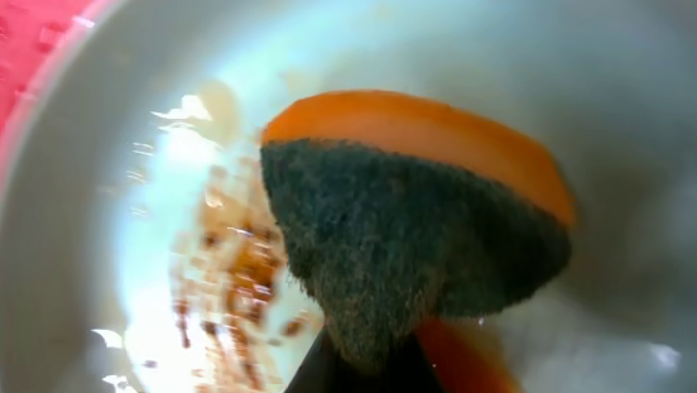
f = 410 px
Operator: What's the 3D distance the spot at <41, 63> to the spot at <92, 101>?
Robot: 0.015 meters
Operator: What's the 3D distance the spot at <460, 94> to the spot at <586, 34>?
A. 0.011 meters
B. 0.007 meters
C. 0.019 meters
D. 0.031 meters
Robot: D.
Operator: What's the 3D distance the spot at <106, 142> to the spot at <456, 42>?
A. 0.010 meters
B. 0.082 meters
C. 0.020 meters
D. 0.041 meters
Robot: B.
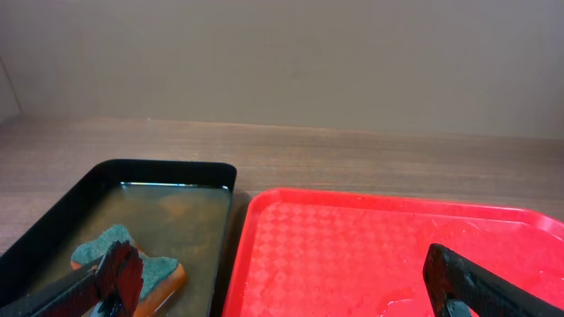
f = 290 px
Operator: What's the 3D distance the spot at <434, 130> to the spot at <261, 194>?
A. 0.442 meters
B. 1.495 meters
C. 0.812 meters
D. 2.749 meters
Robot: A.
Operator: What's the 3D distance the spot at <276, 47> to the spot at <242, 281>?
A. 0.905 meters
B. 0.191 meters
C. 0.415 meters
Robot: C.
Operator: What's the 3D distance the spot at <48, 22> to the spot at <66, 228>?
A. 0.897 meters
B. 1.886 meters
C. 0.203 meters
D. 0.426 meters
Robot: D.
